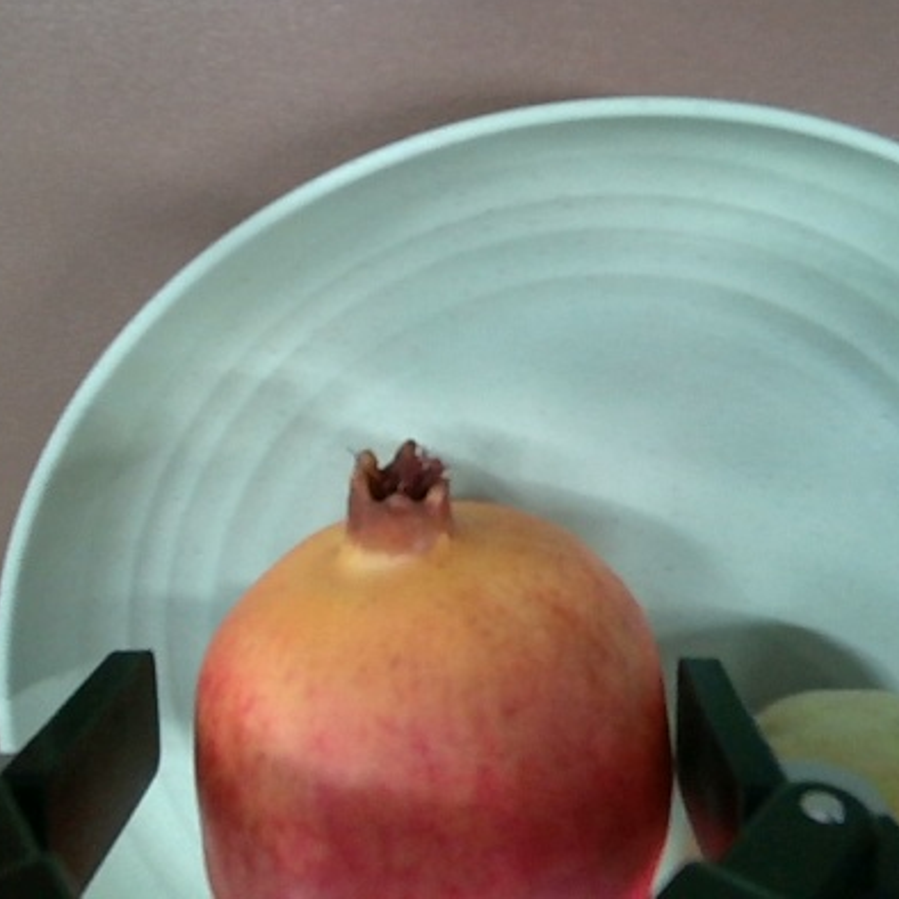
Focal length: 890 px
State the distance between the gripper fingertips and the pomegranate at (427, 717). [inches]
Something like 1.9in.
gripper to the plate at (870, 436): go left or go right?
Right for the plate at (870, 436).
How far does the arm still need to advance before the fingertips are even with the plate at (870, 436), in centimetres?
About 1.1cm, forward only.
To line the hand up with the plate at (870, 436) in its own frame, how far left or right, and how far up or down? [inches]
Shift 3.4in to the right and 1.7in up.
